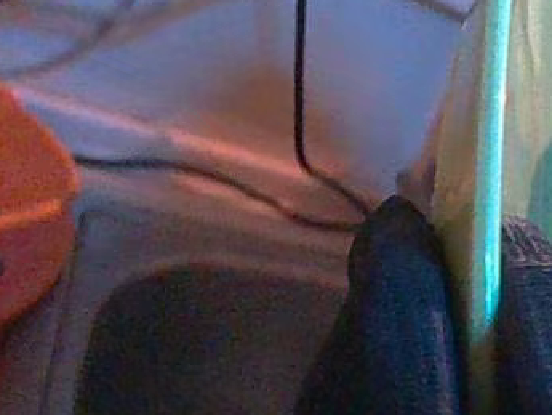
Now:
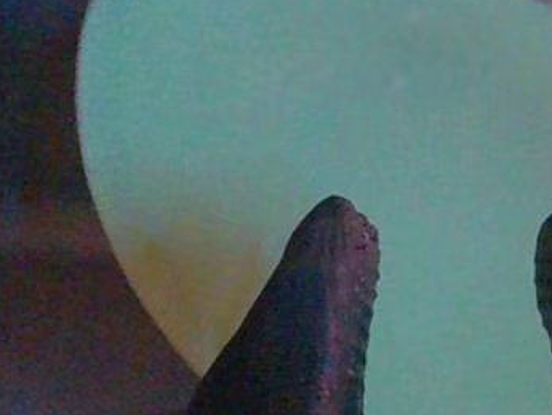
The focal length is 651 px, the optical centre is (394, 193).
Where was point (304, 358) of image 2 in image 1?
on the gripper
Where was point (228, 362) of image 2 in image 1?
on the gripper
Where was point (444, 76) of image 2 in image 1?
out of view
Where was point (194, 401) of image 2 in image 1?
on the gripper
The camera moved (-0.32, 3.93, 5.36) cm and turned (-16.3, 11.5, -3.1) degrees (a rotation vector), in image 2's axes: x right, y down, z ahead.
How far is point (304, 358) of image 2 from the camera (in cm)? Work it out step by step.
In image 1: it moves with the camera, so can't triangulate
Depth: about 6.6 cm
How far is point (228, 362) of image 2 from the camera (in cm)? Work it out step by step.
In image 1: it moves with the camera, so can't triangulate
Depth: about 6.7 cm
